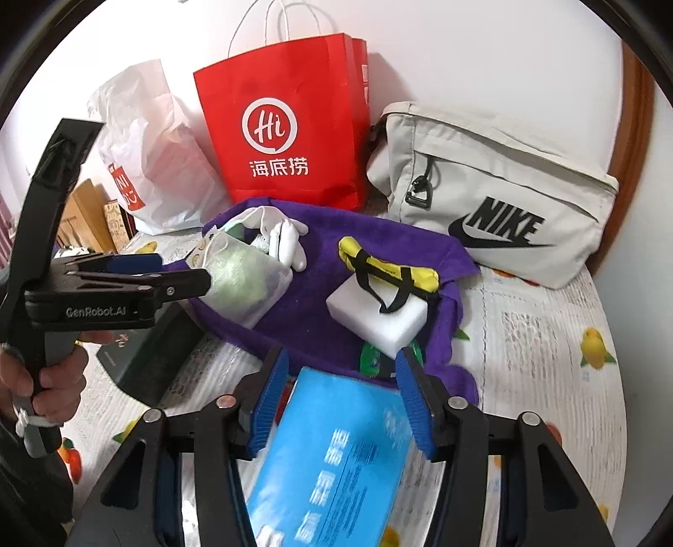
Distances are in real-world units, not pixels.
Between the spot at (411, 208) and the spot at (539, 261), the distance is 18.1 centimetres.
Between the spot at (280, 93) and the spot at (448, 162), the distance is 22.3 centimetres.
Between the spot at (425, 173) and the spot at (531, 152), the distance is 13.4 centimetres.
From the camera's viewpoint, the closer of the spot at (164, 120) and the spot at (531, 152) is the spot at (531, 152).
